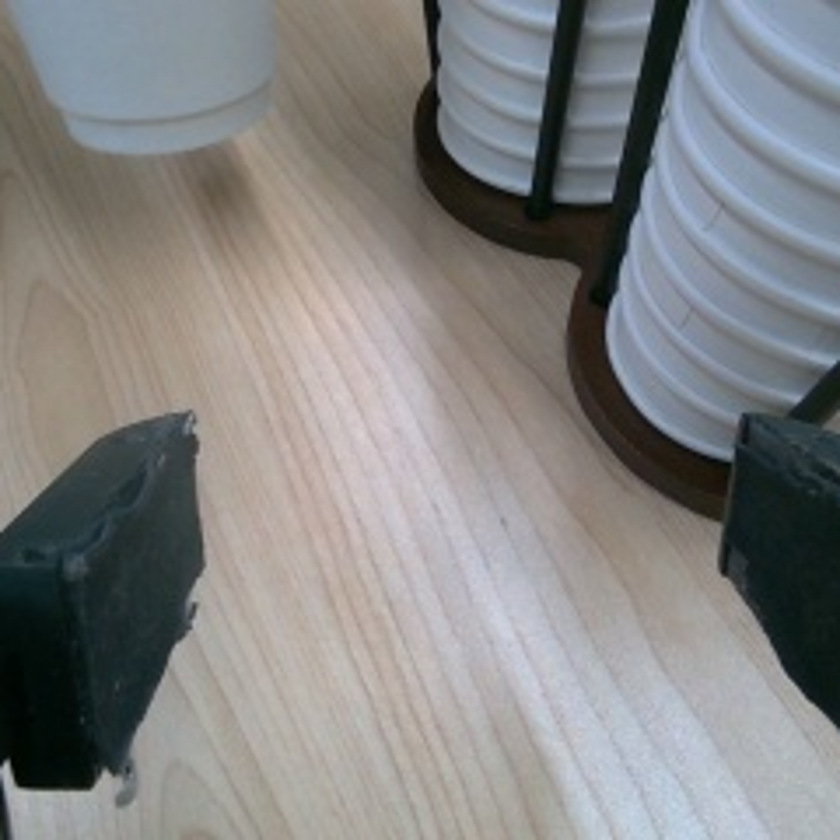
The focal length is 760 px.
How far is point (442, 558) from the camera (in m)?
0.192
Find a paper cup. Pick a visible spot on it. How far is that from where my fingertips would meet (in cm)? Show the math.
Where the fingertips would meet: at (461, 463), depth ~ 11.2 cm
Paper cup: at (152, 64), depth ~ 19.1 cm
Forward = object depth - fingertip depth = 19.1 - 11.2 = 7.9 cm
Right of the fingertips ~ -7.1 cm
Down from the fingertips ~ -9.6 cm
Total distance = sqrt(forward**2 + right**2 + down**2) = sqrt(7.9**2 + (-7.1)**2 + (-9.6)**2) = 14.3 cm
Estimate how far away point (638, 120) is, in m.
0.168
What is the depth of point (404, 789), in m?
0.165
